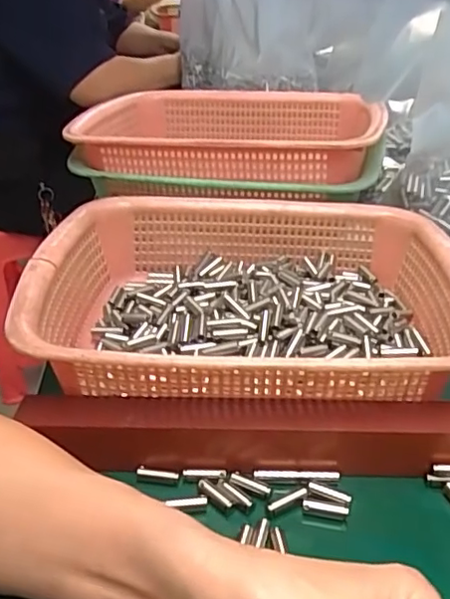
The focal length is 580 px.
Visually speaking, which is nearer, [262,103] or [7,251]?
[262,103]

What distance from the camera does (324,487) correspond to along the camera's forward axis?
32.7 centimetres

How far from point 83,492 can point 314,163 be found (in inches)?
13.22

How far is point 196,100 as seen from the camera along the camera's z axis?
672 mm

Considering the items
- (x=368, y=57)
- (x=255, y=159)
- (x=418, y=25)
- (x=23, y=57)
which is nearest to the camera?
(x=255, y=159)

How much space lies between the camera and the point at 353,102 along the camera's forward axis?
62.8 cm

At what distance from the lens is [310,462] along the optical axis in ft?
1.118

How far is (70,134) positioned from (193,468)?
0.324 metres

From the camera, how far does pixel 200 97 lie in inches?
26.39

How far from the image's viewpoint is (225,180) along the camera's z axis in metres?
0.510

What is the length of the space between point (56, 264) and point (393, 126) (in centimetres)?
43.7

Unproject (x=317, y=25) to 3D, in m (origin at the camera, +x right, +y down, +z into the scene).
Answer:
(0.131, -0.387, 0.811)

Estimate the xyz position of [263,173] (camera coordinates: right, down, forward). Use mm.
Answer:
(34, -109, 500)

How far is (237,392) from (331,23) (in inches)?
25.52

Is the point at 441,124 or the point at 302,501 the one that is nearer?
the point at 302,501

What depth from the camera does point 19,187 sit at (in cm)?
118.8

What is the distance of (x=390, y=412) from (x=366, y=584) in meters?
0.137

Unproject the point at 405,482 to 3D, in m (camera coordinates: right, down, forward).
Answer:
(0.107, 0.107, 0.336)

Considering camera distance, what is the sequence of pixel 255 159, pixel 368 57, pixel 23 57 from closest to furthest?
pixel 255 159, pixel 368 57, pixel 23 57

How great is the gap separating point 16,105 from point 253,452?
97.4 cm

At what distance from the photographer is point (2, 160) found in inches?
46.09

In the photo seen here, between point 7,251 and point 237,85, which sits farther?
point 7,251

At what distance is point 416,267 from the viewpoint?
17.97 inches
